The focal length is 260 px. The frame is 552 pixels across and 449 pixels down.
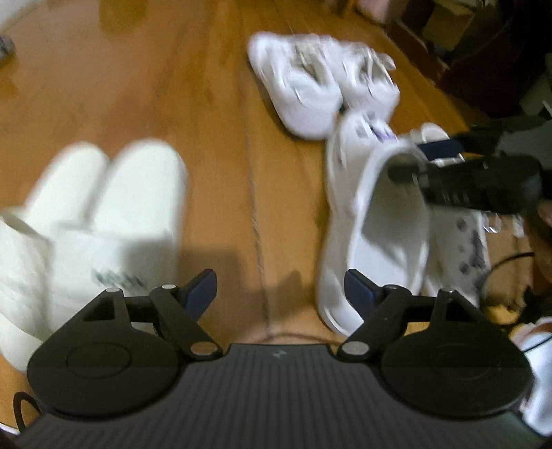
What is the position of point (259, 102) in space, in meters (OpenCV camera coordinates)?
(-0.033, -0.181, 0.385)

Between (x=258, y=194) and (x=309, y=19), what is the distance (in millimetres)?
711

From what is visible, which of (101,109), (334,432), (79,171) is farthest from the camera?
(101,109)

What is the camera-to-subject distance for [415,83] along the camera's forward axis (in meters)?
0.600

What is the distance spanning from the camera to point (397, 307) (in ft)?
0.261

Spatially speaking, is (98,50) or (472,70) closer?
(98,50)

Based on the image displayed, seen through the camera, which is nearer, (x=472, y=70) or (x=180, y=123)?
(x=180, y=123)

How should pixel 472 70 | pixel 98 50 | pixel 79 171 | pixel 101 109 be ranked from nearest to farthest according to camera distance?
1. pixel 79 171
2. pixel 101 109
3. pixel 98 50
4. pixel 472 70

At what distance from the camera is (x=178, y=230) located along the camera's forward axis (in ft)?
0.845

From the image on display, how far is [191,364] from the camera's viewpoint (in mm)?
53

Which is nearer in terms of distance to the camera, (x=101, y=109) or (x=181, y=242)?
(x=181, y=242)

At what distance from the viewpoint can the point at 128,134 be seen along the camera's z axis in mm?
300

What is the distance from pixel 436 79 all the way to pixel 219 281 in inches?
31.37

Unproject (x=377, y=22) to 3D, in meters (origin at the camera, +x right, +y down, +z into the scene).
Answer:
(0.405, -0.797, 0.792)

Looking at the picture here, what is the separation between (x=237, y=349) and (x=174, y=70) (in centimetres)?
47.1

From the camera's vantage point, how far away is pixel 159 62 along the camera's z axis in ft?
1.274

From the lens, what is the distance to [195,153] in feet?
1.018

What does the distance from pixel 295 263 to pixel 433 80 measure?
732mm

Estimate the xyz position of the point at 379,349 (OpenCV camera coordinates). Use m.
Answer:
(0.027, 0.036, 0.060)

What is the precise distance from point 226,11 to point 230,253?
71.1 cm

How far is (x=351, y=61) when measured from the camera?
0.363m

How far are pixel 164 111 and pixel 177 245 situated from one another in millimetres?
212

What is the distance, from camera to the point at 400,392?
42 mm
